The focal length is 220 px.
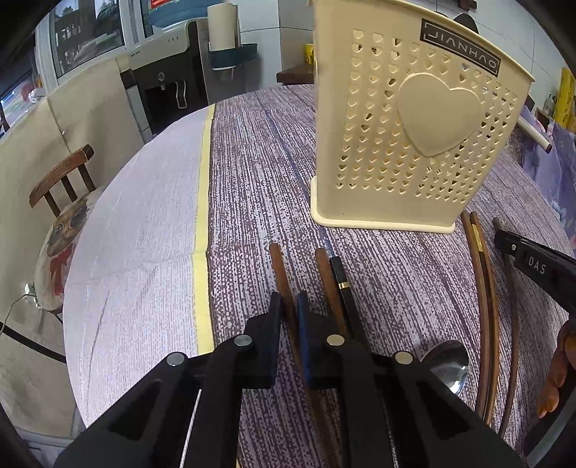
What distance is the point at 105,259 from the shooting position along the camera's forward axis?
0.149 metres

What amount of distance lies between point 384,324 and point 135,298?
0.552 feet

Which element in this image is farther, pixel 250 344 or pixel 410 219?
pixel 410 219

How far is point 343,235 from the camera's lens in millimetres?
156

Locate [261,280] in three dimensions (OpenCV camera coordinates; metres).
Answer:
(-0.017, 0.024, 0.137)

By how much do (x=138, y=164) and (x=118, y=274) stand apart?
180mm

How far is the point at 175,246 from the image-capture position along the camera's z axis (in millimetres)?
155

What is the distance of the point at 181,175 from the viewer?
21.0 cm

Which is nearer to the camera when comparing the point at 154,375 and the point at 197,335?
the point at 154,375

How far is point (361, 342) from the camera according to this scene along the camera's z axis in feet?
0.356

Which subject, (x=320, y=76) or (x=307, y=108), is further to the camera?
(x=307, y=108)

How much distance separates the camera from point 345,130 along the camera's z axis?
0.330ft

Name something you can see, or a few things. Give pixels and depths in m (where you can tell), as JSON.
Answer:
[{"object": "purple striped tablecloth", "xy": [252, 173], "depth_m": 0.203}, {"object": "steel spoon", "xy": [446, 367], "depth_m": 0.077}, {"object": "gold band", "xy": [343, 286]}, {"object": "brown wooden chopstick", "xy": [278, 265], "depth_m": 0.144}, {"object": "cream utensil holder", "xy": [414, 144], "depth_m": 0.099}]

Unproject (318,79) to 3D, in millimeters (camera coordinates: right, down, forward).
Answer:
(14, -78, 85)

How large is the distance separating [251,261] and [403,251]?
0.357ft

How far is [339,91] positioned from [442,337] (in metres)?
0.152

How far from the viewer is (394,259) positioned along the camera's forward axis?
14.3 centimetres

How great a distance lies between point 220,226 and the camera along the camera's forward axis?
0.545 ft
